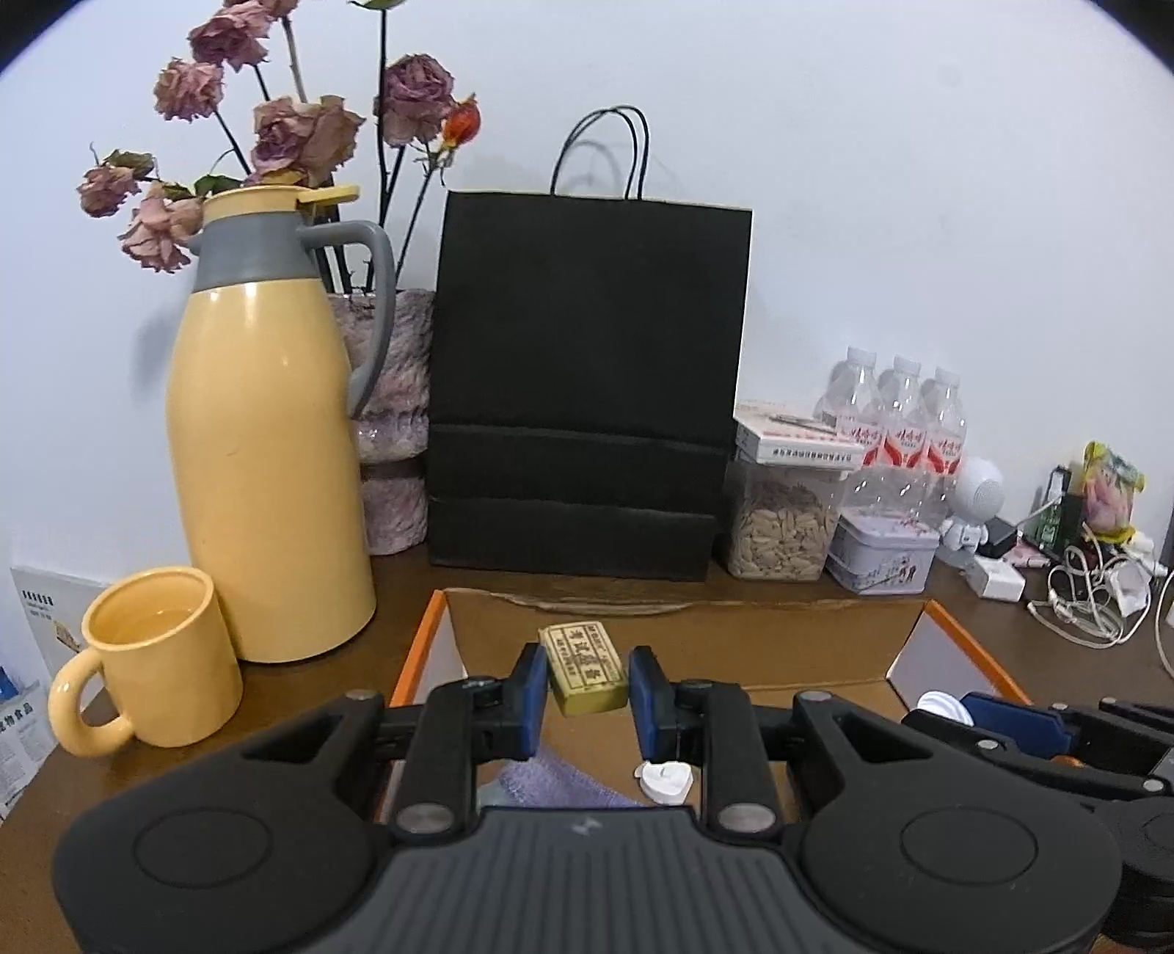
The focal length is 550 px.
Taking x as the pixel column, increasing rightward, which object would argmax over x return: the small olive-gold packet at (584, 666) or the yellow mug?
=> The small olive-gold packet
If you traced a finger across the picture starting from its right side, would it hit the yellow thermos jug after the small olive-gold packet at (584, 666)?
=> Yes
When adding a border on one side to centre the yellow thermos jug, which side is left without a border, left or right?
=> Right
If the picture were flipped upside down, would the small olive-gold packet at (584, 666) be above the yellow thermos jug?
=> Yes
